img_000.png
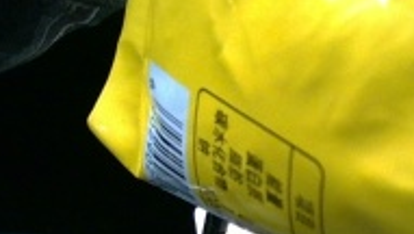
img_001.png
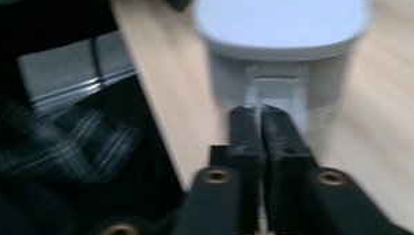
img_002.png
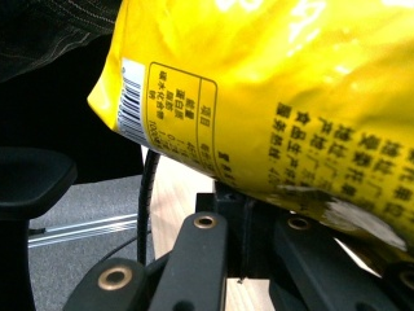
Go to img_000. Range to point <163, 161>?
approximately 9.9 centimetres
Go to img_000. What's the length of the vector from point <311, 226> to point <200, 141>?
approximately 2.6 centimetres
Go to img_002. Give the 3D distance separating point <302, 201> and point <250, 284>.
approximately 15.6 centimetres
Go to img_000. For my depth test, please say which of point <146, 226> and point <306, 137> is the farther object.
point <146, 226>
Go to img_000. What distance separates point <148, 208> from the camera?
approximately 113.2 centimetres
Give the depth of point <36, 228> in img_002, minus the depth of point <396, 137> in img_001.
96.5 centimetres
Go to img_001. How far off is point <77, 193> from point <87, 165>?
approximately 2.8 centimetres
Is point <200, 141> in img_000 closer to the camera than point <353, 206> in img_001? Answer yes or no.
no
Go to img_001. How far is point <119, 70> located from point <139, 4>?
approximately 100.5 centimetres
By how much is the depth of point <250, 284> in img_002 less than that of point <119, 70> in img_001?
112.7 centimetres
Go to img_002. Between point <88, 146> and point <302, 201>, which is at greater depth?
point <88, 146>
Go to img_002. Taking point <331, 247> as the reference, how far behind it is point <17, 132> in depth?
approximately 87.0 centimetres
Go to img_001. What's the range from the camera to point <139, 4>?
approximately 37.5 centimetres
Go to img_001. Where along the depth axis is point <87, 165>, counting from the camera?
approximately 32.0 centimetres
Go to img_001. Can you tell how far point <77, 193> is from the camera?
approximately 30.9 centimetres
